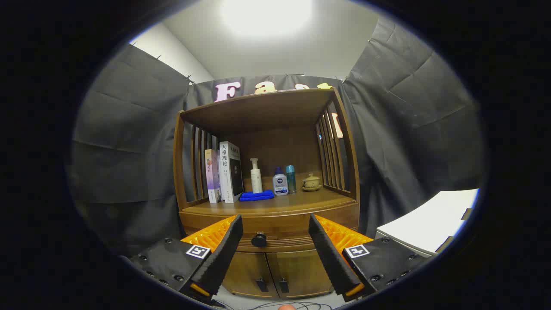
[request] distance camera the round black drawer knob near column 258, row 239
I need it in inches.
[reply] approx. 11.3 in
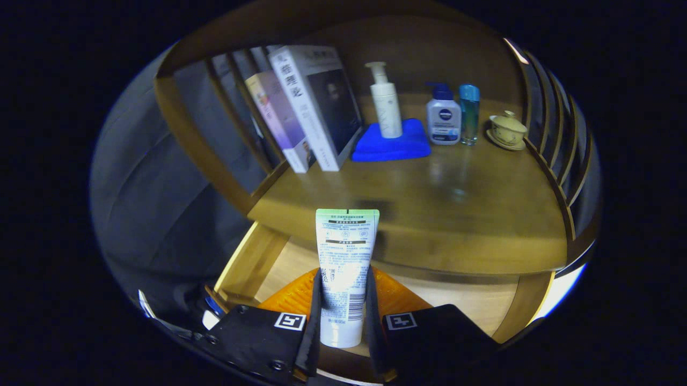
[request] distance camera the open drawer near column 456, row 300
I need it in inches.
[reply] approx. 7.6 in
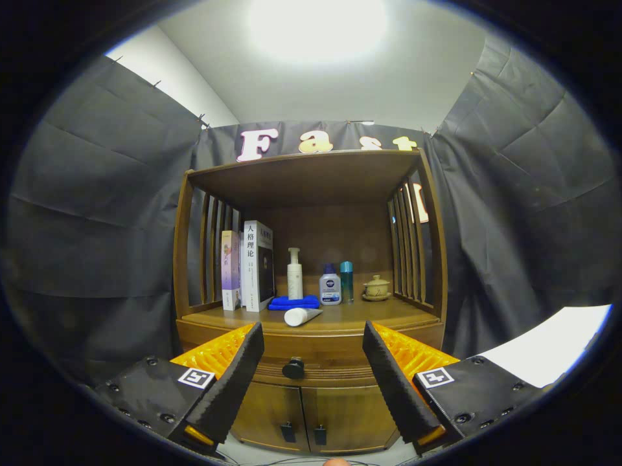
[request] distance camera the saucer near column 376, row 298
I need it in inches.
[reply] approx. 22.6 in
